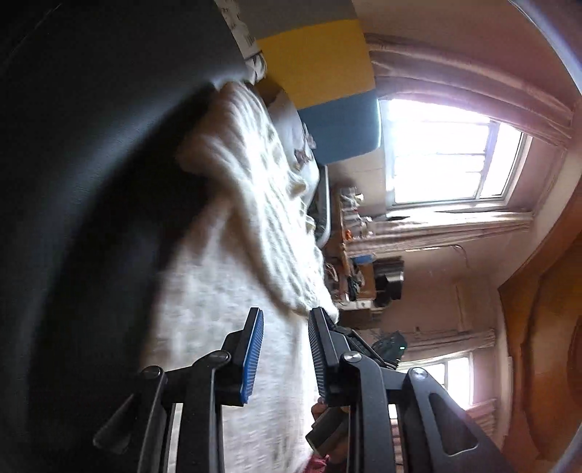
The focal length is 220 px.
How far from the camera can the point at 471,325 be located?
2293 millimetres

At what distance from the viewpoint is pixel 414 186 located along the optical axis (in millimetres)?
1627

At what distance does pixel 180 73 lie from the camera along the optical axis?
0.133 meters

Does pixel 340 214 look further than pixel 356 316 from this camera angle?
No

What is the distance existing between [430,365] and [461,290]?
3.880 ft

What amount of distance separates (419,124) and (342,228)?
939 millimetres

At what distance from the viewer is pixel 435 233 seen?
166.9cm

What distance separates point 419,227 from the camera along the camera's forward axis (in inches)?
65.86

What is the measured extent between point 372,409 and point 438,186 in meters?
2.107

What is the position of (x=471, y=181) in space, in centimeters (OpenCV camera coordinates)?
(167.7, -64.6, 142.6)

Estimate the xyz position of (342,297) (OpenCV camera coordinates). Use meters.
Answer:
(0.509, 0.405, 1.971)

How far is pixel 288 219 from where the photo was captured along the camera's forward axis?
314 millimetres

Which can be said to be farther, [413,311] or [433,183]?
[413,311]

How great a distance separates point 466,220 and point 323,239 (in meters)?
1.595

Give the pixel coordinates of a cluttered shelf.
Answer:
(363,269)

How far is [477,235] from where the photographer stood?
1.557 m

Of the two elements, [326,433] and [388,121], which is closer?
[326,433]

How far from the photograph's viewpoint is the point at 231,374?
71 millimetres

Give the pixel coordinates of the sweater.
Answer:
(225, 291)
